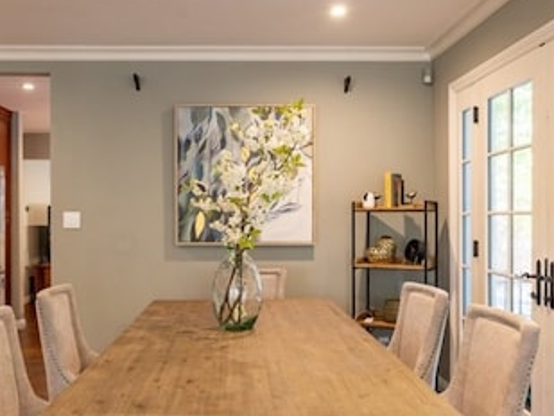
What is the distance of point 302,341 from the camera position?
2.07 m

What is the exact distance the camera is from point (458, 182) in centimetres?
395

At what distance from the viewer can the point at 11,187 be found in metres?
6.65

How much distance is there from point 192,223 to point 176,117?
751 mm

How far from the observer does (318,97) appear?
4.35 m

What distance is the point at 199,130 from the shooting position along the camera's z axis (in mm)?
4253

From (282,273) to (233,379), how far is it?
7.10 feet

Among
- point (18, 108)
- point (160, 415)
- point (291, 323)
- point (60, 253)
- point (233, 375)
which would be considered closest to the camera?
point (160, 415)

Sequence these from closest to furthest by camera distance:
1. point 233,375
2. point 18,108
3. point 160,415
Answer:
point 160,415
point 233,375
point 18,108

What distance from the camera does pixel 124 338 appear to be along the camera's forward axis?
209 cm

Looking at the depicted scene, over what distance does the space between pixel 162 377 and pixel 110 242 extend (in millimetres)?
2810

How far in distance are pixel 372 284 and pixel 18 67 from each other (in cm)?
294

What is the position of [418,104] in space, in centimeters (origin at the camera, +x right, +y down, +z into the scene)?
(101, -73, 441)

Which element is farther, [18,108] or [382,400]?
[18,108]

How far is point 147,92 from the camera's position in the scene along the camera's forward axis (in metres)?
4.29

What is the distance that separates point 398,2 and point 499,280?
1.63 m

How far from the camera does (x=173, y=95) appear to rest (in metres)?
4.29

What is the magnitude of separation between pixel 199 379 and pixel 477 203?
2.51 metres

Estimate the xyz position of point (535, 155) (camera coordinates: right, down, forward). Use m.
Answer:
(1.21, -0.24, 2.89)

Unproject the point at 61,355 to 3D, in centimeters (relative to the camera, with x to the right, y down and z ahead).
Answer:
(-83, 57, 230)

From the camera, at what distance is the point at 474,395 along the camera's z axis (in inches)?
76.8

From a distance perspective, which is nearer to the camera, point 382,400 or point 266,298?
point 382,400

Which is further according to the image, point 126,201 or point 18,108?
point 18,108
